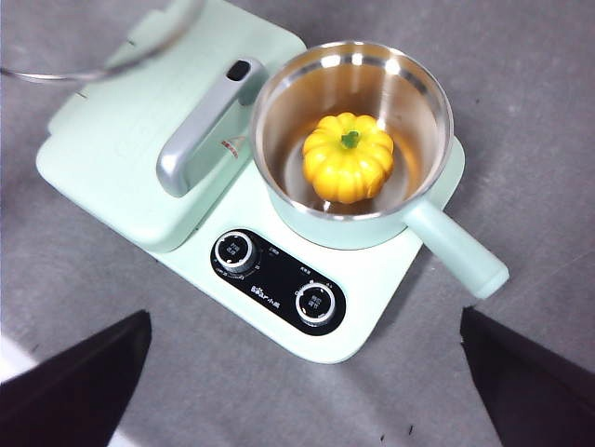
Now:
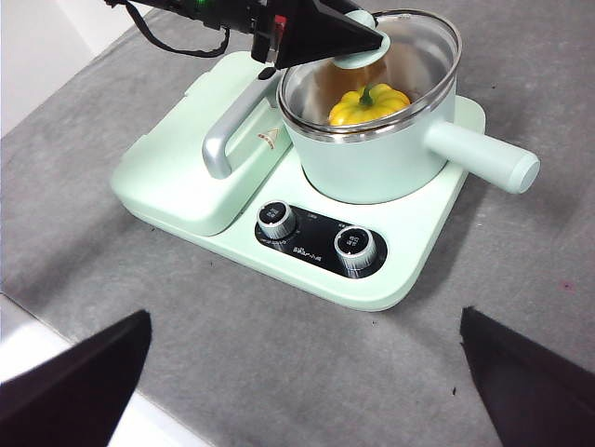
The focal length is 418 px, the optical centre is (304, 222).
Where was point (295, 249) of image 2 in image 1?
[253, 288]
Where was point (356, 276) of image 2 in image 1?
[311, 332]
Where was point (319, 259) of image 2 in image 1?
[277, 305]
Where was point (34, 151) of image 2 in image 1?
out of view
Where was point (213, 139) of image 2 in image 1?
[170, 155]
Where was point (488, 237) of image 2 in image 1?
[438, 285]
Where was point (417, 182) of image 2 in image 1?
[386, 238]
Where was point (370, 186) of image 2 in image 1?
[339, 241]
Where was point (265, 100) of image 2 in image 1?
[236, 103]
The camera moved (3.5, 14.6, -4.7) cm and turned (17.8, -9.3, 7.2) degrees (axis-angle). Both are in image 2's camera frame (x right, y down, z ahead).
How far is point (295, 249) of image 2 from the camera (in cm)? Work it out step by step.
Match in image 1: (253, 288)
Lens distortion: small
With the camera's turn undone = (253, 288) rotated by (-17.8, 9.3, -7.2) degrees = (338, 434)
Parallax in y = 434 - 249 = 185 px
Pixels from centre = 434 - 222 = 212 px
Depth = (focal length · move down - pixels from centre · move ahead) / parallax = (418 · 14.6 - 212 · (-4.7)) / 185 = (6102.8 - (-996.4)) / 185 = 7099.2 / 185 = 38.4 cm
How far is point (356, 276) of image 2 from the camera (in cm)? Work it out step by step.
Match in image 1: (311, 332)
Lens distortion: small
With the camera's turn undone = (311, 332) rotated by (-17.8, 9.3, -7.2) degrees = (412, 486)
Parallax in y = 486 - 276 = 210 px
Pixels from centre = 486 - 222 = 264 px
Depth = (focal length · move down - pixels from centre · move ahead) / parallax = (418 · 14.6 - 264 · (-4.7)) / 210 = (6102.8 - (-1240.8)) / 210 = 7343.6 / 210 = 35.0 cm
